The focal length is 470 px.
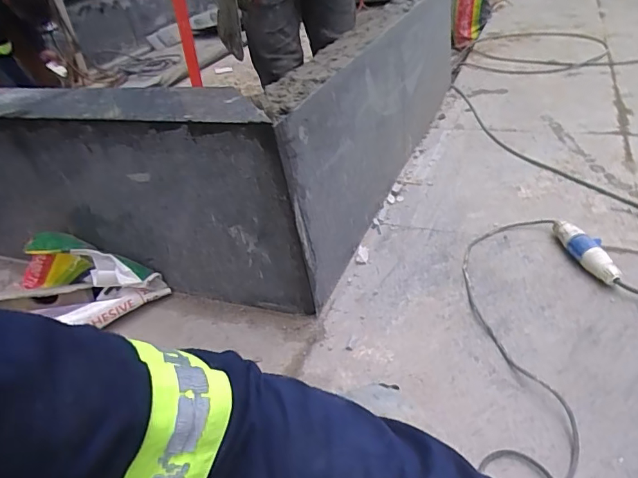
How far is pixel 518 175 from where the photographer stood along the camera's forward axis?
4.047 feet

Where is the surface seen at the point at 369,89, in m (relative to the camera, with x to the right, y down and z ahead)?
(0.117, -0.346, 1.071)

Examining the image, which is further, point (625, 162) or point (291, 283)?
point (625, 162)

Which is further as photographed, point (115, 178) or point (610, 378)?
point (115, 178)

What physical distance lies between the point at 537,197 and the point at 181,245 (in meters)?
0.87

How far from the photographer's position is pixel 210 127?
75.9 cm

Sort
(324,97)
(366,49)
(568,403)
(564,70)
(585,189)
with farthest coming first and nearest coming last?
(564,70) > (585,189) > (366,49) > (324,97) > (568,403)

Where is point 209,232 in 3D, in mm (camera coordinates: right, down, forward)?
(-205, -12, 899)

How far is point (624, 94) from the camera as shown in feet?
5.25

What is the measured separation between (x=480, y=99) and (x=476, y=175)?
0.64 metres

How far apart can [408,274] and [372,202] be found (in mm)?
238

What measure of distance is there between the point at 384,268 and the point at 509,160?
0.57 m

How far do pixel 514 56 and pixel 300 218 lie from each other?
1822 millimetres

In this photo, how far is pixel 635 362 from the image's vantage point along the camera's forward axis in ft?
2.40

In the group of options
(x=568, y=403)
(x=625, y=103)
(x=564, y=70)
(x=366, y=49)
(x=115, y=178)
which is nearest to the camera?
(x=568, y=403)

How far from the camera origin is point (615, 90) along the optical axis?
1.62 m

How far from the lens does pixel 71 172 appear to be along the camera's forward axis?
97.9cm

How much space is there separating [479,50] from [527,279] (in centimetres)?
166.5

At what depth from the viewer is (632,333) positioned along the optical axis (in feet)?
2.55

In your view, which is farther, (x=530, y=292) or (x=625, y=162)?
(x=625, y=162)

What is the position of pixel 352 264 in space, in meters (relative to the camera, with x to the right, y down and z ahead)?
(0.076, 0.056, 1.035)

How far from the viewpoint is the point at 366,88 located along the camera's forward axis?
1.06 metres

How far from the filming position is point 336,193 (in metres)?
0.95
